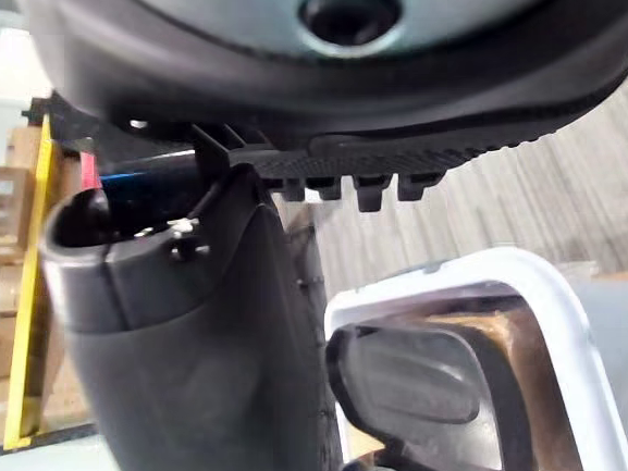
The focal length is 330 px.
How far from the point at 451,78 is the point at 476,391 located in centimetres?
31.3

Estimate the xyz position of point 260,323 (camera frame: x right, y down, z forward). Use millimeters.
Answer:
(-11, 17, 66)

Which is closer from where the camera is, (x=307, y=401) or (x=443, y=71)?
(x=443, y=71)

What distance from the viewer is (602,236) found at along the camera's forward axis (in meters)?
0.612

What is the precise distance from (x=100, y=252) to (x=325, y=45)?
45 millimetres

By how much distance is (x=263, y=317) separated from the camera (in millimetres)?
66

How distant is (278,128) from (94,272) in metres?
0.039

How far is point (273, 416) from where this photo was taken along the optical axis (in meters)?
0.070

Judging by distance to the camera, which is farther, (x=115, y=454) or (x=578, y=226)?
(x=578, y=226)

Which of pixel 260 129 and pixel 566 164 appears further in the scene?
pixel 566 164

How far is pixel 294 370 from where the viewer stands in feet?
0.247

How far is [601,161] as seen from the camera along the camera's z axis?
0.624 meters

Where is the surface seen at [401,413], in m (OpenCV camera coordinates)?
(0.097, 0.200, 0.372)

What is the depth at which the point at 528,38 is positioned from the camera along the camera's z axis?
0.047 meters

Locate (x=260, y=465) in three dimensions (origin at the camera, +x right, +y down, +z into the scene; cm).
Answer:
(-1.1, 4.8, 7.0)

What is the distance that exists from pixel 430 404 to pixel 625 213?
0.543 m

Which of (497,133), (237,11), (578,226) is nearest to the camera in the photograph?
(237,11)

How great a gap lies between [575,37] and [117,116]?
2.93 inches

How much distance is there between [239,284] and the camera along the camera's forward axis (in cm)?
6.2

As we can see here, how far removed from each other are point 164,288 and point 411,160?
6.2 cm

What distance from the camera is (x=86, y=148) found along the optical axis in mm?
61

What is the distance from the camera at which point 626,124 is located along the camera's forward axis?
23.06 inches

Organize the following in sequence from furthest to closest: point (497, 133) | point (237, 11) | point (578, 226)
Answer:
point (578, 226) > point (497, 133) > point (237, 11)
